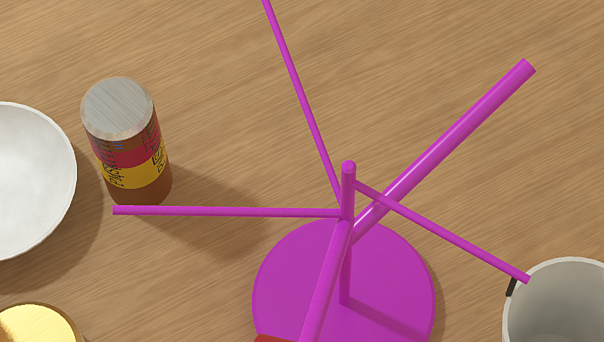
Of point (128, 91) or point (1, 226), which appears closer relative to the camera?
point (128, 91)

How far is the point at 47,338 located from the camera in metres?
0.915

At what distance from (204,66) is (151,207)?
0.305 metres

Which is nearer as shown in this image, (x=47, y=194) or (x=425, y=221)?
(x=425, y=221)

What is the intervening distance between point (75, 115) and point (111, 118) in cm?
16.3

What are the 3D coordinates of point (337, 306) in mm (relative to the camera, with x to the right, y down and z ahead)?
(28, 104, 943)

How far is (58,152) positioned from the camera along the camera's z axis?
998 mm

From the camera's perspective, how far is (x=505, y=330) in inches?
29.25

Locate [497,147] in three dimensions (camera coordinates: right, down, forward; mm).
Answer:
(161, -19, 1015)

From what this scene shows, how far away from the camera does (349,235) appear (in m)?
0.789

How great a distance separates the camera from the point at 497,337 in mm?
945

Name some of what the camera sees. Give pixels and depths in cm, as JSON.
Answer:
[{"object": "can", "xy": [127, 141], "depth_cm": 88.2}]

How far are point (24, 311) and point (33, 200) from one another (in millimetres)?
110

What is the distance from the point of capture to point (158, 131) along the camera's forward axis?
91.8 centimetres

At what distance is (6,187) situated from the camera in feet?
3.291

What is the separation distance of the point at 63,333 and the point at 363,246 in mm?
239

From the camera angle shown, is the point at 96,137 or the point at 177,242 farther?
the point at 177,242

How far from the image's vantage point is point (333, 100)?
1.037 meters
